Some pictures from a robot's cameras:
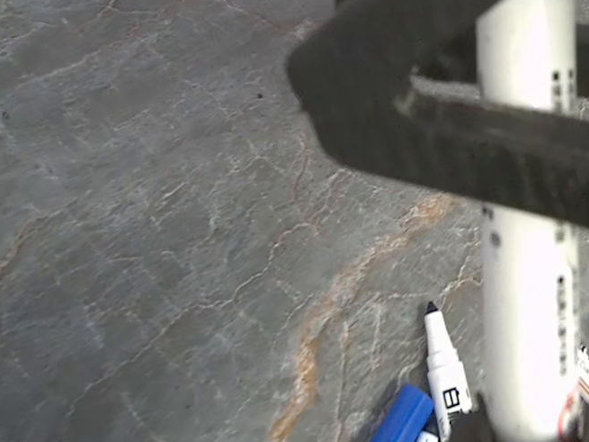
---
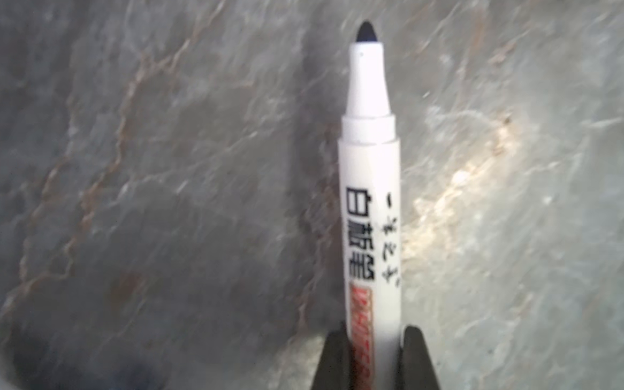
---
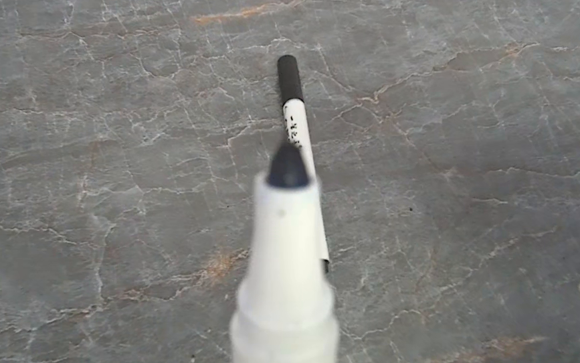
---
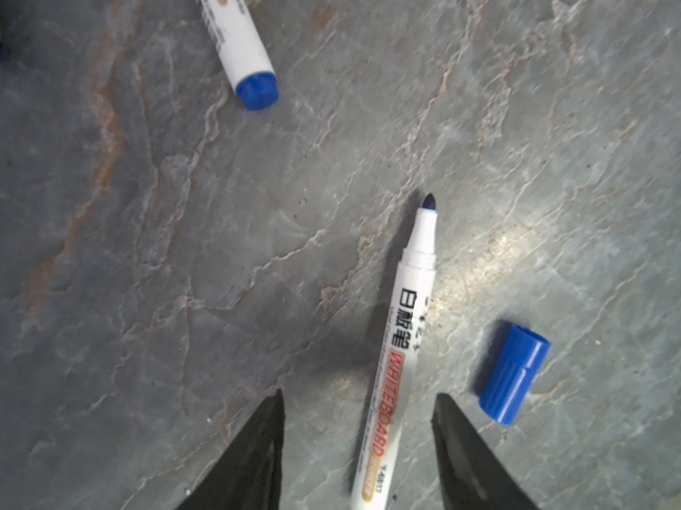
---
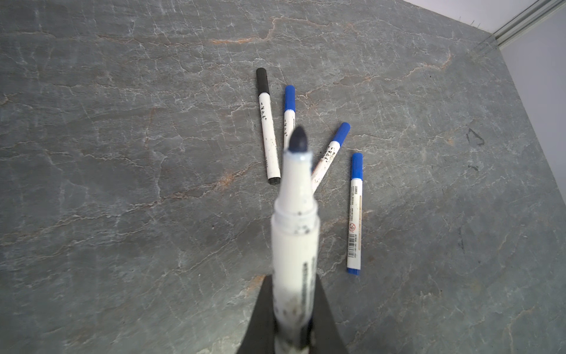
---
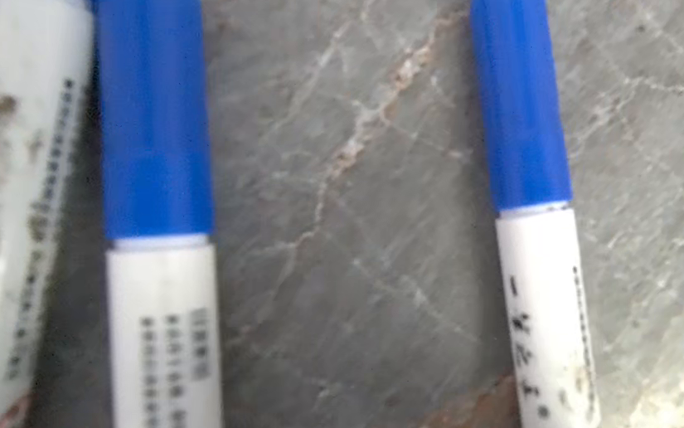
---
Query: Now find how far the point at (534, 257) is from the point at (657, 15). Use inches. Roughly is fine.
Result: 2
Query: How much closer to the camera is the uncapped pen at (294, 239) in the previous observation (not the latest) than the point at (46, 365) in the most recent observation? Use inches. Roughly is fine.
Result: 2
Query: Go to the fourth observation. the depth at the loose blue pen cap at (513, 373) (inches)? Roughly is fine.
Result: 4
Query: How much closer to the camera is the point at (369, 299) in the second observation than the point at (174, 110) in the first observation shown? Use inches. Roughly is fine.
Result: 8
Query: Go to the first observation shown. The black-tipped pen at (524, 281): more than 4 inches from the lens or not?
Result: Nope.
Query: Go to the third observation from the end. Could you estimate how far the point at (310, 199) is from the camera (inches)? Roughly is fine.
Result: 4
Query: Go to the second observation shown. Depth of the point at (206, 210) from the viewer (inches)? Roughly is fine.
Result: 4
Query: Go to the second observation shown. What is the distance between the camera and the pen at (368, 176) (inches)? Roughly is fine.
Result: 3
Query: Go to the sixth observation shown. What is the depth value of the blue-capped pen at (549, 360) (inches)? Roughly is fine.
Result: 3
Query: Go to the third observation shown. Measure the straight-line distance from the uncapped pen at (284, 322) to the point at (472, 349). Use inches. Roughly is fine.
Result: 9
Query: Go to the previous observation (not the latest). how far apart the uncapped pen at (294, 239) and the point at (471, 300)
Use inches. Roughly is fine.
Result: 14
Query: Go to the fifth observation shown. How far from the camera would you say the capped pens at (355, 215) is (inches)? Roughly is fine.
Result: 9
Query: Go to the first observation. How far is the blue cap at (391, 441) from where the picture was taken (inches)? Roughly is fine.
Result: 9
